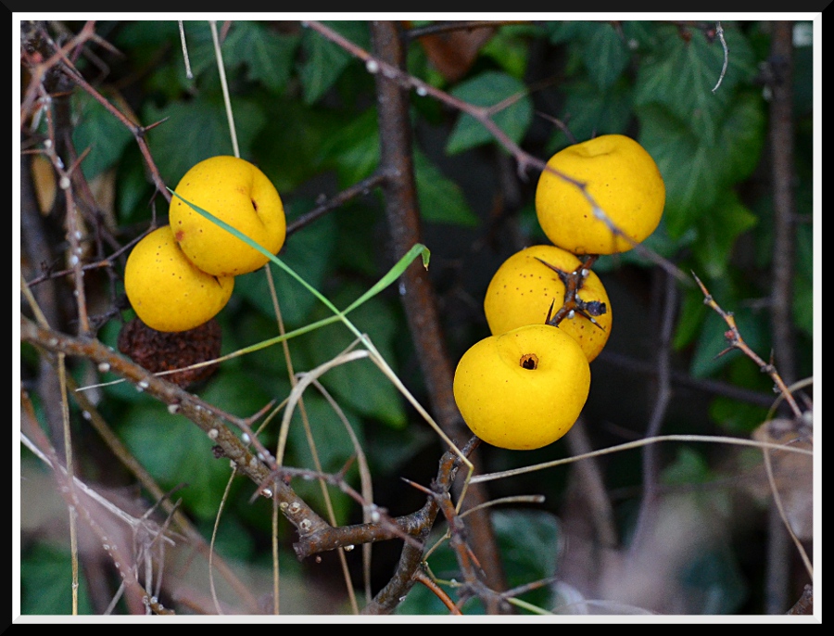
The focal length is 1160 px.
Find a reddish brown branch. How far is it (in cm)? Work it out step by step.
Position in the image: (742, 347)
Edges: (692, 274), (802, 413)
Size in pixels = √((802 − 692)² + (413 − 274)²) = 177 px
Actual size ≈ 5.9 cm
Depth = focal length × actual size ÷ size in pixels = 1160 × 5.9 ÷ 177 = 38.7 cm
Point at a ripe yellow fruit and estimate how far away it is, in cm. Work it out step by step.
Position in the image: (523, 387)
Edges: (460, 410), (587, 362)
Size in pixels = √((587 − 460)² + (410 − 362)²) = 136 px
Actual size ≈ 4.1 cm
Depth = focal length × actual size ÷ size in pixels = 1160 × 4.1 ÷ 136 = 35.0 cm
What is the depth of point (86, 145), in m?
0.565
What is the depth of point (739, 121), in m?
0.566
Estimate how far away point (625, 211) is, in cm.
37.5
